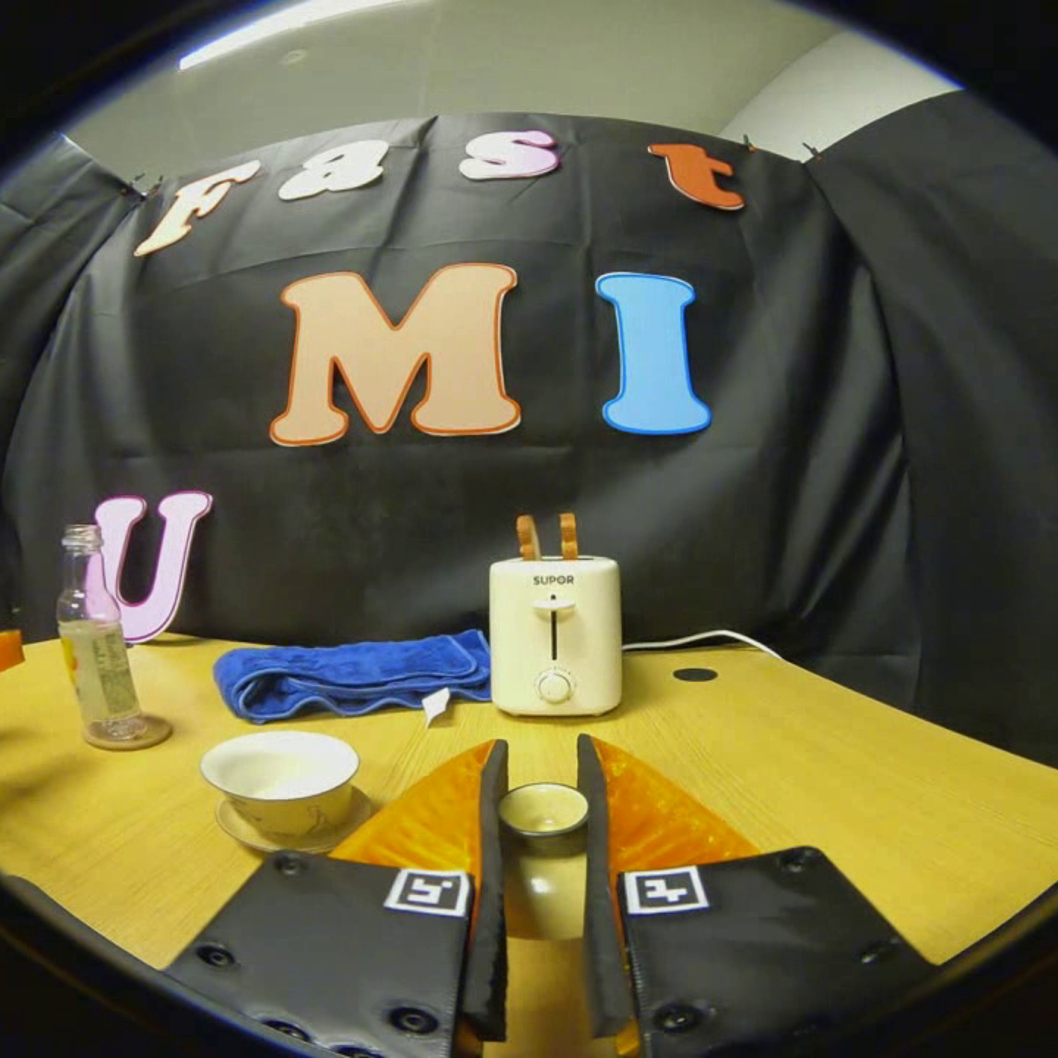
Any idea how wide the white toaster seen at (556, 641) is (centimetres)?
Looks like 14.1 centimetres.
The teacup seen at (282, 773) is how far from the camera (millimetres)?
232 millimetres.
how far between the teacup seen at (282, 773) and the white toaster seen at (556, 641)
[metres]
approx 0.309 metres
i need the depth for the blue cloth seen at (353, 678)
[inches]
I'd estimate 20.5 inches.
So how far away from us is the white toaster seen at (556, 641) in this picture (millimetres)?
480 millimetres from the camera.
